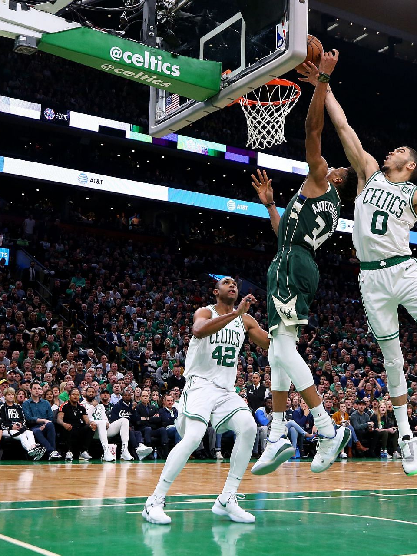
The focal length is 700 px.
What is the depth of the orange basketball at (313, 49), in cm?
616.4
